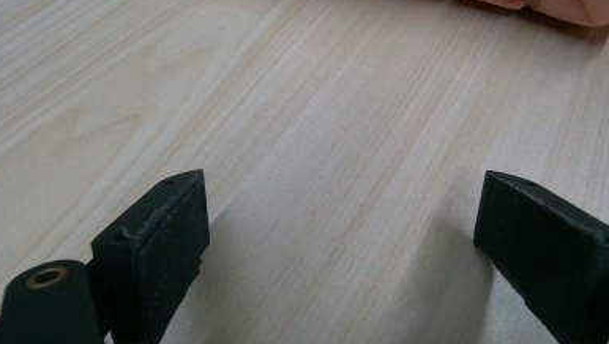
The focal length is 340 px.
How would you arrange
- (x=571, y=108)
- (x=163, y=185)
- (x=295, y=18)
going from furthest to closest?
(x=295, y=18)
(x=571, y=108)
(x=163, y=185)

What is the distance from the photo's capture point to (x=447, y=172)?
112 mm

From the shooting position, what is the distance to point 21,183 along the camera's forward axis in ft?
0.37

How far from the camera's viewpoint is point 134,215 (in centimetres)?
6.9

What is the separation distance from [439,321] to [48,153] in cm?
13.5

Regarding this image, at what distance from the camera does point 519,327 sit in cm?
9.0

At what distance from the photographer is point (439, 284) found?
0.10 m

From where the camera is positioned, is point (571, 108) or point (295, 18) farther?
point (295, 18)

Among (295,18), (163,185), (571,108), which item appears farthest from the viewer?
(295,18)

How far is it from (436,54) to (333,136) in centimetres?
5.9

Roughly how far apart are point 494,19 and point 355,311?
5.38 inches

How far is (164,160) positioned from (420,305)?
0.300ft

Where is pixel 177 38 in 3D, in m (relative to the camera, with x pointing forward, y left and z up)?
(0.143, 0.053, 0.056)

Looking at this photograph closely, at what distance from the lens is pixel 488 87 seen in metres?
0.13

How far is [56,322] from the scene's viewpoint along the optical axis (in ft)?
0.16

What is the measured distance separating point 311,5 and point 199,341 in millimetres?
138

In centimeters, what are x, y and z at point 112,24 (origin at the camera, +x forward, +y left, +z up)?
(14.8, 8.3, 6.4)

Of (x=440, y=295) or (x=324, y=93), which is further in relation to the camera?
(x=324, y=93)

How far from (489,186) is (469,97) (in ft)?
0.19

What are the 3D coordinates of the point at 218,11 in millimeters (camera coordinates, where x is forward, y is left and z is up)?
(151, 38, 71)

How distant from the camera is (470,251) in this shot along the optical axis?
0.328ft

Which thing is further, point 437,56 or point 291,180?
point 437,56

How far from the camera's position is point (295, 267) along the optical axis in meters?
0.10
